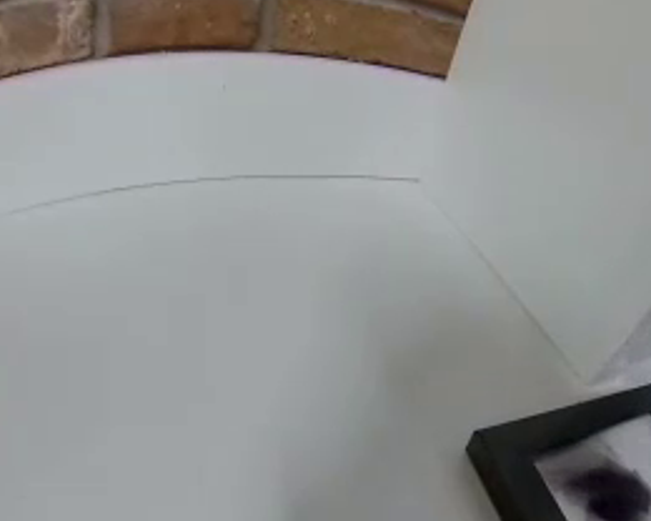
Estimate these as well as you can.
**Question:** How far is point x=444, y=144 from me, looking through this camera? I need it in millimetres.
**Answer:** 272 millimeters.

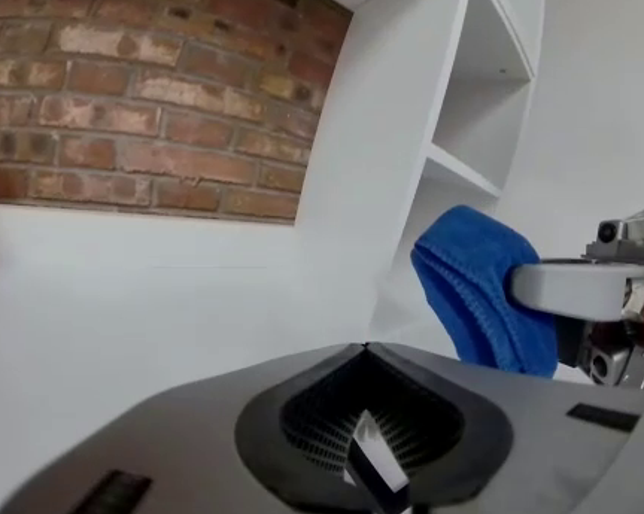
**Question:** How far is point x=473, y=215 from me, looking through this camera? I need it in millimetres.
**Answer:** 126 millimeters.

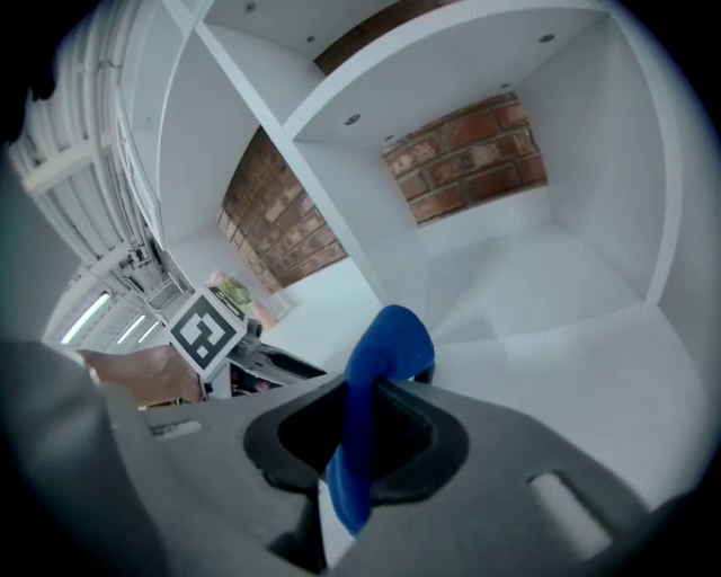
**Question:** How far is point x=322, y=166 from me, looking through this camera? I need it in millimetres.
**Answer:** 120 millimeters.

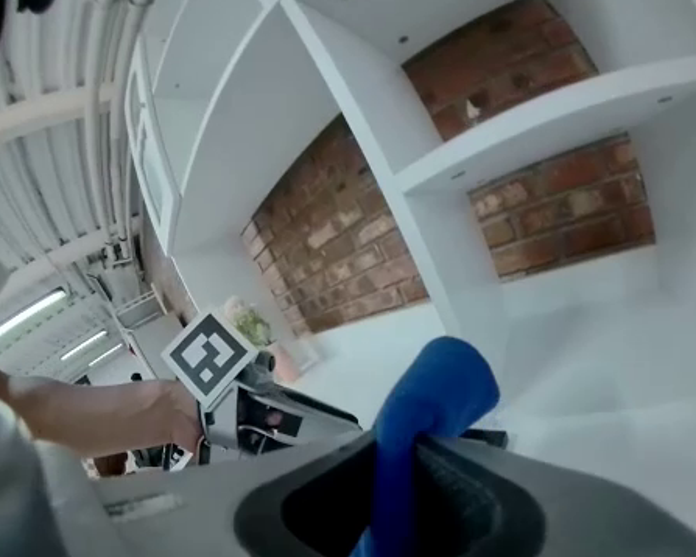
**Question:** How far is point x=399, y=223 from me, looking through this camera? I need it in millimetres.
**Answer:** 182 millimeters.

